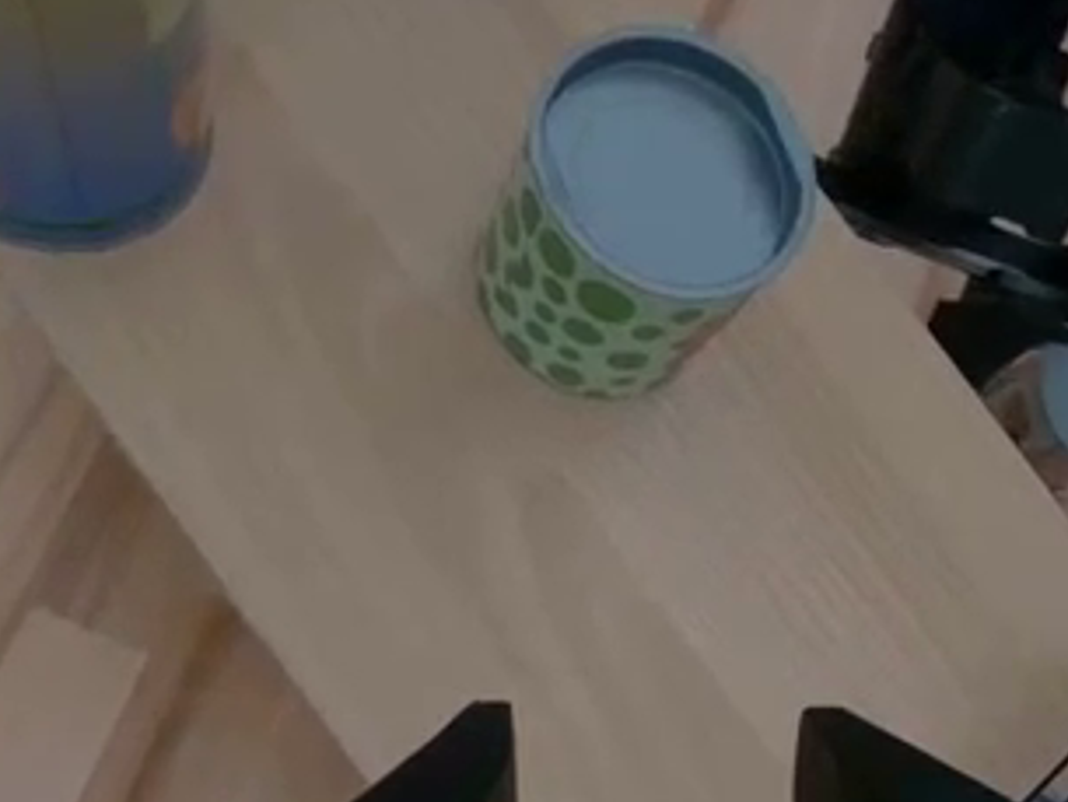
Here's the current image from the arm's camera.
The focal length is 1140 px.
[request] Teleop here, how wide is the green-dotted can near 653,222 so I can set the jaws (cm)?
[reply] 5.7 centimeters
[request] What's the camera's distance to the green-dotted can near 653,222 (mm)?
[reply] 240 millimeters
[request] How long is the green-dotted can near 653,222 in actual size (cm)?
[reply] 8.3 centimeters
